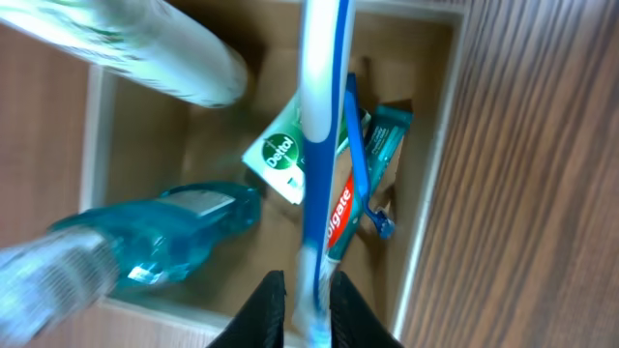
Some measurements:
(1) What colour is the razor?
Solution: The razor is blue.
(2) What depth does the camera see the blue bottle @ column 169, row 238 at?
Solution: 14.6 cm.
(3) Does the spot @ column 145, row 48 appear deeper in the image than the green soap packet @ column 279, row 155? Reply YES or NO.
Solution: NO.
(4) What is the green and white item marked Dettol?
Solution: It is a packet of Dettol soap.
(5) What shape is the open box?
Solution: Rectangular.
(6) I want to know how far the blue razor @ column 366, row 170 is from the camera.
Solution: 22.3 cm.
